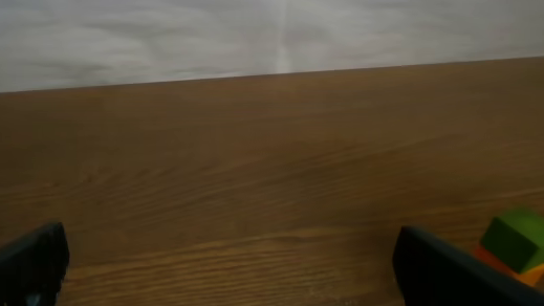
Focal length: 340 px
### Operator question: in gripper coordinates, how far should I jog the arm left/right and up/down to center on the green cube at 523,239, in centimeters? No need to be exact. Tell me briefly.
Shift 18 cm to the right and 8 cm down.

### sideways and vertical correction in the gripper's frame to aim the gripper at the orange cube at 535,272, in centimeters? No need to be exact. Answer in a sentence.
Move the gripper 20 cm to the right and 11 cm down.

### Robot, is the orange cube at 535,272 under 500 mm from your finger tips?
Yes.

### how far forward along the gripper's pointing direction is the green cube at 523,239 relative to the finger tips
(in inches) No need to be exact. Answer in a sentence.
The forward offset of the green cube at 523,239 from the gripper's fingertips along the gripper's pointing direction is 3 in.

